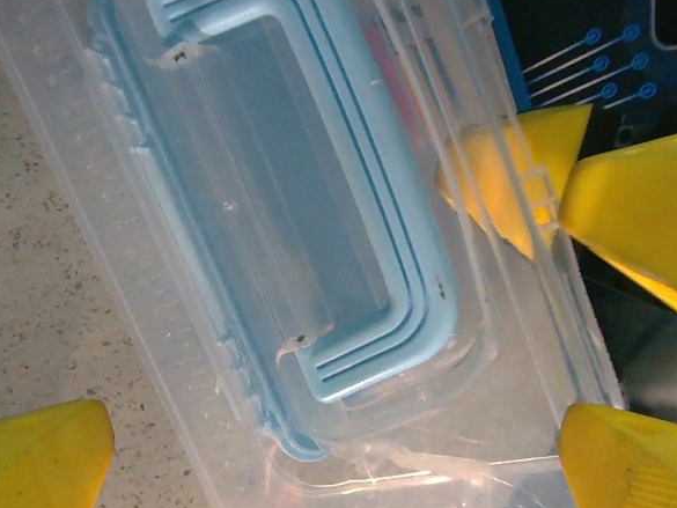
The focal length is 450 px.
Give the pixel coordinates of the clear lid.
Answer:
[339, 448]

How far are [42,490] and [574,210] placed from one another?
0.373 feet

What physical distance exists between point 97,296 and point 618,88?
0.64 meters

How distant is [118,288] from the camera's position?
0.26 meters

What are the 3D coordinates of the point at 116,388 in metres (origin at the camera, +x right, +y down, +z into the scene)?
(-0.124, 0.075, 0.245)

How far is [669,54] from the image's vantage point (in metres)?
0.54

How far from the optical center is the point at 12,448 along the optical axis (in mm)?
68

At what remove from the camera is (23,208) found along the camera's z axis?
0.765 ft

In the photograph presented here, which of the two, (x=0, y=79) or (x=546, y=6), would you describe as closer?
(x=0, y=79)

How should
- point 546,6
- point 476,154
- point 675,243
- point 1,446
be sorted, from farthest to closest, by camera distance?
point 546,6
point 476,154
point 675,243
point 1,446

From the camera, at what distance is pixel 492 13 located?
2.128 feet

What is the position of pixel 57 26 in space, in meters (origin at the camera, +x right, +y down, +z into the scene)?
(-0.165, -0.134, 0.260)

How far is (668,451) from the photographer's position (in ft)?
0.23

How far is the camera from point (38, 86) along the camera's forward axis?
248 millimetres

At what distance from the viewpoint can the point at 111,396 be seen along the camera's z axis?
243 mm

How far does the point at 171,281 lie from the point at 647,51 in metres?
0.61

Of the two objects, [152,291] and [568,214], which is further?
[152,291]

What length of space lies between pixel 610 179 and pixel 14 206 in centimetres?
26.5
